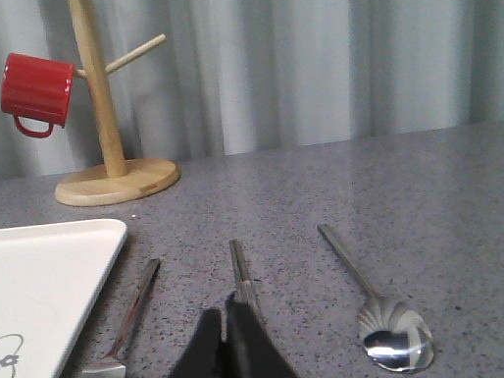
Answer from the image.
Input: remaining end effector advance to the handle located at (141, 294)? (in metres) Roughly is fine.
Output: The forward offset of the handle located at (141, 294) from the gripper's fingertips along the gripper's axis is 0.20 metres.
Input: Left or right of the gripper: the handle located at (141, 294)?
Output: In the photo, the handle located at (141, 294) is found to the left of the gripper.
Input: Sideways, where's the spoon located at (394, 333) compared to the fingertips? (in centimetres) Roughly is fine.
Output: The lateral move that lines the hand up with the spoon located at (394, 333) is 9 centimetres to the right.
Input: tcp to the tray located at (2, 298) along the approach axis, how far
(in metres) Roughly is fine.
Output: The remaining forward travel before the fingers are even with the tray located at (2, 298) is 0.21 metres.
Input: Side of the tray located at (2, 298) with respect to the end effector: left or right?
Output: From the hand's current position, the tray located at (2, 298) is to the left.
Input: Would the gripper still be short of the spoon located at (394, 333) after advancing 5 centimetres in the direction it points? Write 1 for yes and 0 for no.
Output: 1
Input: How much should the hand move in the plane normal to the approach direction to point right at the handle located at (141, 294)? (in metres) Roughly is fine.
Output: The alignment correction needed for the handle located at (141, 294) in the gripper's own frame is 0.06 metres to the left and 0.10 metres down.
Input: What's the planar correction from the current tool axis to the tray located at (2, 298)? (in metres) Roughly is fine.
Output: Aligning the claw with the tray located at (2, 298) in the gripper's own frame takes 0.16 metres to the left and 0.12 metres down.
